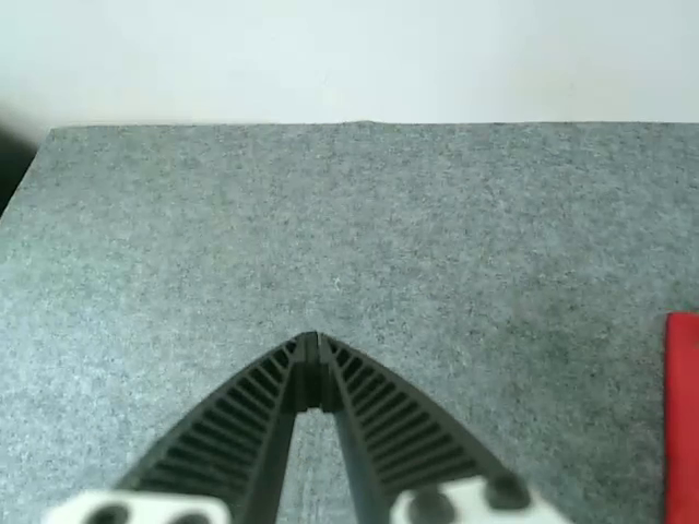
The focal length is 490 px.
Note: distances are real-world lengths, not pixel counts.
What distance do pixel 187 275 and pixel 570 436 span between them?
0.338 m

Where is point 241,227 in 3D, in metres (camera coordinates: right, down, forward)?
(-0.101, -0.034, 0.470)

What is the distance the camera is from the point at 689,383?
343 millimetres

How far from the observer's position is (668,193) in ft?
1.389

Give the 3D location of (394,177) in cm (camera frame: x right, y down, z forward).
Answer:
(4.6, -8.3, 47.4)

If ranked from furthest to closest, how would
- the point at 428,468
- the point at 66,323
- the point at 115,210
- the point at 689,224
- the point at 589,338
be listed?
the point at 115,210 → the point at 66,323 → the point at 689,224 → the point at 589,338 → the point at 428,468

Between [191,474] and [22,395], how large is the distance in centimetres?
42.3

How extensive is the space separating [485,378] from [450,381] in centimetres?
2.6

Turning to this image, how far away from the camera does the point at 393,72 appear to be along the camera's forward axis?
0.458 meters

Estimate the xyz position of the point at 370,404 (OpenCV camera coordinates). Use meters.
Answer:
(0.005, 0.030, 0.103)

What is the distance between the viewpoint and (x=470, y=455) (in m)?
0.085

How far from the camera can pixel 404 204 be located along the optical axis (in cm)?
45.7

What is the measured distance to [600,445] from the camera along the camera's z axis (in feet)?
1.103

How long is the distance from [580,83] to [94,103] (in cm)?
49.7

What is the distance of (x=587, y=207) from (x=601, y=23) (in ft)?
0.482

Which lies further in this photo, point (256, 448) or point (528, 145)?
point (528, 145)

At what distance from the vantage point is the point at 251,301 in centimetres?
42.9

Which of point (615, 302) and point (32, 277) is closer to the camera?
point (615, 302)

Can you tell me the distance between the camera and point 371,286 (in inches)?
16.55

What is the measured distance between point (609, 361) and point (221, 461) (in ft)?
1.152

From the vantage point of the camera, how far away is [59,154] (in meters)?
0.558

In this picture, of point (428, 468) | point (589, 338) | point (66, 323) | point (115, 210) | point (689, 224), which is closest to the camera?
point (428, 468)

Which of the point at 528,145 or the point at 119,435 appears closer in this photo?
the point at 119,435
